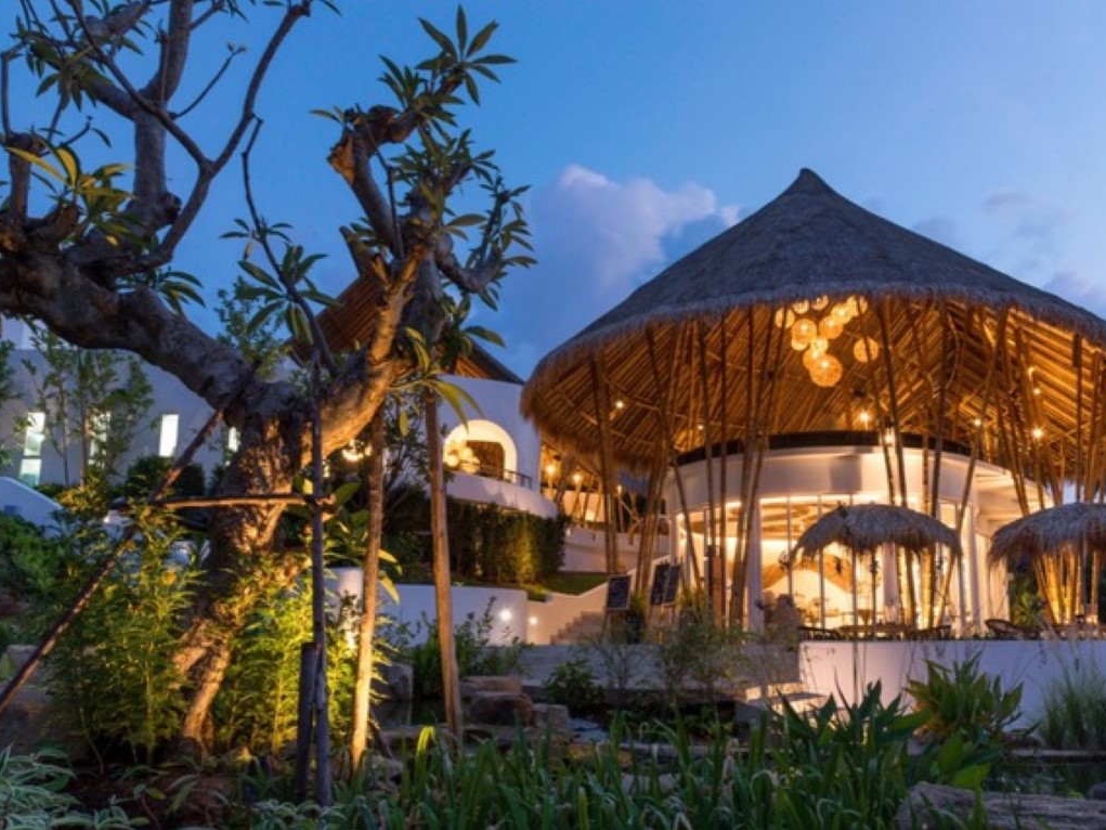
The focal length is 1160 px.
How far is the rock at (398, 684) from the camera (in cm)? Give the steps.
Opposite edges: (397, 662), (397, 701)
Physical size ≈ 31.0 cm
Size in the image = 701 − 662 = 39 px
Distance = focal length × physical size / size in the image = 1160 × 31.0 / 39 = 922.1 cm
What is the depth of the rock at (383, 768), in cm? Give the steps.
Opposite edges: (365, 768), (403, 768)
Physical size ≈ 13.9 cm
Size in the image = 403 − 365 = 38 px
Distance = focal length × physical size / size in the image = 1160 × 13.9 / 38 = 424.3 cm
